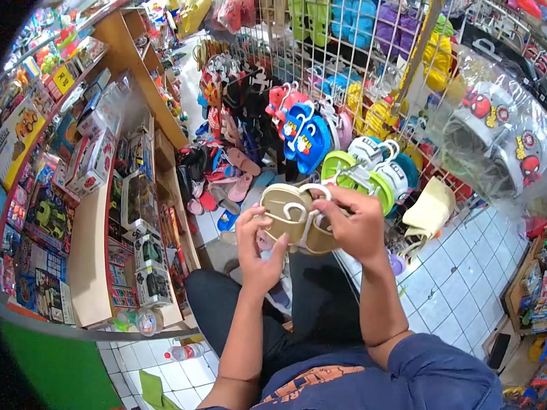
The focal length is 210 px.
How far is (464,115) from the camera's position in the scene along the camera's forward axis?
0.169 metres

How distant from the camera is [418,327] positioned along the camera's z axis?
2.687 feet

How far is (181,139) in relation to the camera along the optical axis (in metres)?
1.475

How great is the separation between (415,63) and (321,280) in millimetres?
568

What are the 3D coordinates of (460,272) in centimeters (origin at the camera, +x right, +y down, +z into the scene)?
(115.8, 44.3, 87.7)

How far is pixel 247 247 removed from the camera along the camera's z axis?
1.099 feet

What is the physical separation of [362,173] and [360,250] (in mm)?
224

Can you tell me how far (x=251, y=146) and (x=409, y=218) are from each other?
0.936 metres

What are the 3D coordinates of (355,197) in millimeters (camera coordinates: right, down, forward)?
(104, -9, 253)

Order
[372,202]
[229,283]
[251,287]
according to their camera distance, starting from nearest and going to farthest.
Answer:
1. [372,202]
2. [251,287]
3. [229,283]

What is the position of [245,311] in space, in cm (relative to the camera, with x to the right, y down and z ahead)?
(-5.6, 19.4, 34.8)

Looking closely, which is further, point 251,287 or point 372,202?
point 251,287

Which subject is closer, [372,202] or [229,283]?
[372,202]

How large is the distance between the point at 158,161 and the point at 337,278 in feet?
4.463

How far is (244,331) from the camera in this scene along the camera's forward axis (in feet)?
1.137

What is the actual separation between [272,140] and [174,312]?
3.127ft

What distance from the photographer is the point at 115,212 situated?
2.209 feet

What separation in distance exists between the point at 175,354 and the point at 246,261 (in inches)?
37.32

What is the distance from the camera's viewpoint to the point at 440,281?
89.1 cm

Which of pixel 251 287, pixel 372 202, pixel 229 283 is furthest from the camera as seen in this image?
pixel 229 283

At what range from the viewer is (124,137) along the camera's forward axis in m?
0.891

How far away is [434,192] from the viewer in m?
0.365
